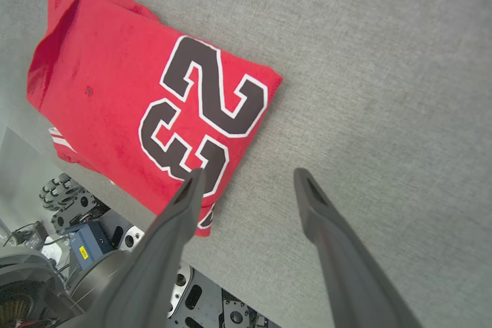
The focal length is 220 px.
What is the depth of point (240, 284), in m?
0.211
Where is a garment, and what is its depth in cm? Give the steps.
Position in the image: (152, 101)
Opposite edges: (101, 173), (172, 28)
Apparent span = sqrt((172 - 101)**2 + (173 - 28)**2) = 161 px
Actual span ~ 13.5 cm
Depth = focal length * actual span / apparent span = 220 * 13.5 / 161 = 18.4 cm
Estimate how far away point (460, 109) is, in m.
0.136
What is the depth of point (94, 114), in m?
0.194
